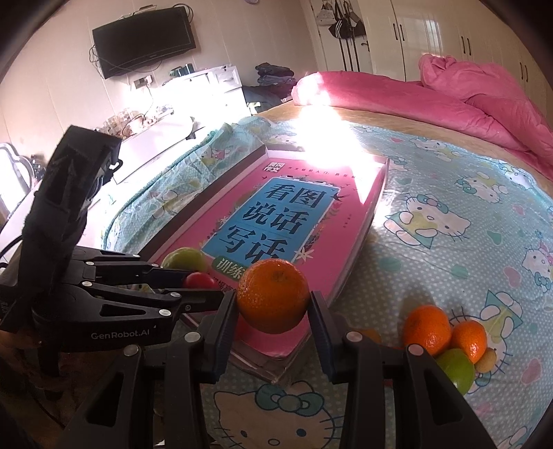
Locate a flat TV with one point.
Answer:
[143, 37]

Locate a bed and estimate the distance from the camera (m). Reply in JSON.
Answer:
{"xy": [449, 214], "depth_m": 0.204}

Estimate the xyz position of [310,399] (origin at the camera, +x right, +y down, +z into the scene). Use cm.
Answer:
(2.7, 11.5, 12.1)

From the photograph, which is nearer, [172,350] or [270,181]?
[172,350]

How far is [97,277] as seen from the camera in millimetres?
122

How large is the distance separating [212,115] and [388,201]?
1402 mm

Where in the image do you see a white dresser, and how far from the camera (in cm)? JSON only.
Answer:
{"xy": [214, 86], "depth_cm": 114.5}

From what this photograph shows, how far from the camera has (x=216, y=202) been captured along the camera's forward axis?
1.010 feet

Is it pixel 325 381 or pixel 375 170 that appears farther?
pixel 375 170

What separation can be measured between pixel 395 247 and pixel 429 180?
6.64 inches

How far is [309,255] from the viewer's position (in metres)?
0.20

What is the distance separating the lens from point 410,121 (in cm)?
44.4

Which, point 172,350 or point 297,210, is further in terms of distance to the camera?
point 297,210

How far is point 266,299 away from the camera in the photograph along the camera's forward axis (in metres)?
0.10

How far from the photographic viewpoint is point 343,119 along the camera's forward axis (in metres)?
0.49

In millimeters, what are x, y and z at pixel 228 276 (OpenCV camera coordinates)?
(-46, 35, 210)

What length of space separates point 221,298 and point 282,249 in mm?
85

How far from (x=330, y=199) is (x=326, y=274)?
0.11 m

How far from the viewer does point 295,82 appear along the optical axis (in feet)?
5.76

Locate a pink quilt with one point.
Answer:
[484, 103]

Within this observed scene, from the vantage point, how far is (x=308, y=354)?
143mm
